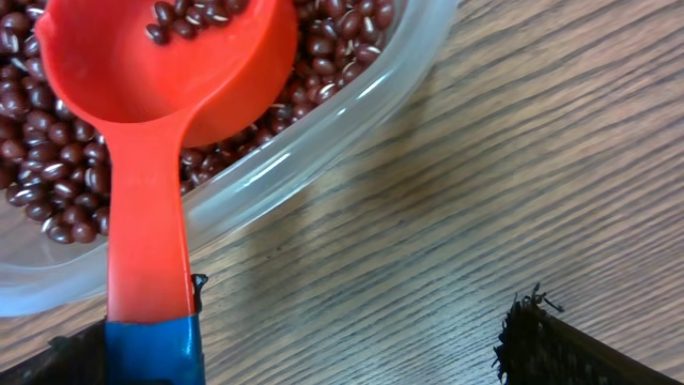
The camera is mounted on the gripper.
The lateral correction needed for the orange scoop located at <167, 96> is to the left.
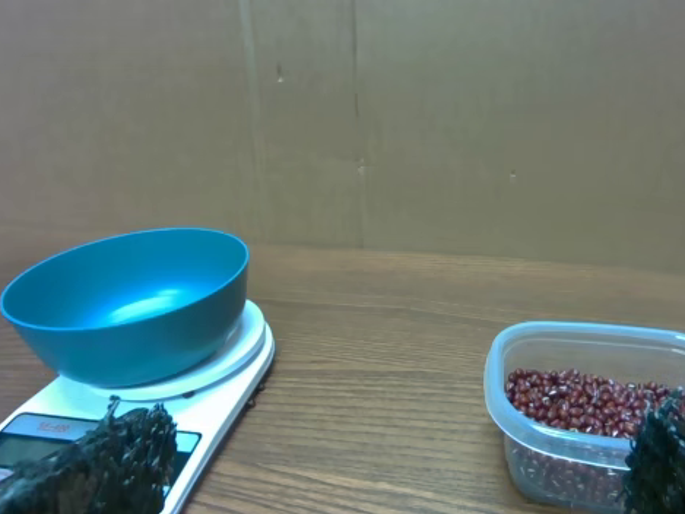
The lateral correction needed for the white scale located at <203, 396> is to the left.
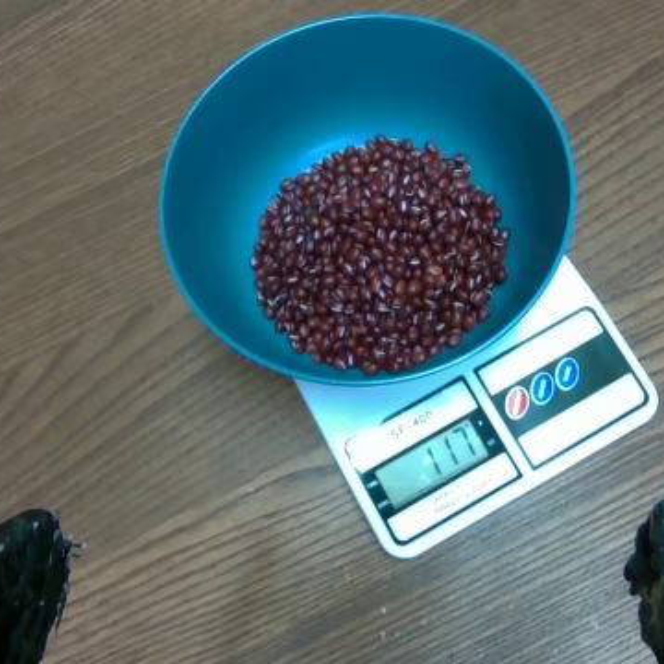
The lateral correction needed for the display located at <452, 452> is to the right.
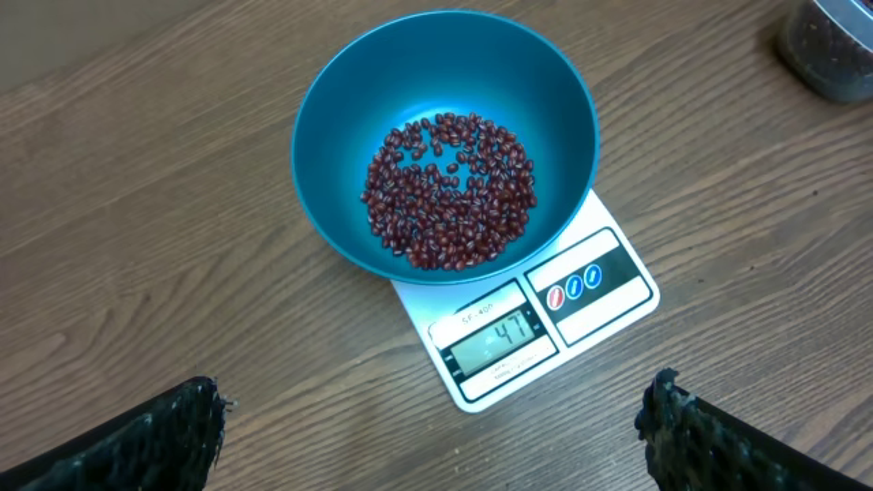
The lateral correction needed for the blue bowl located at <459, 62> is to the right.
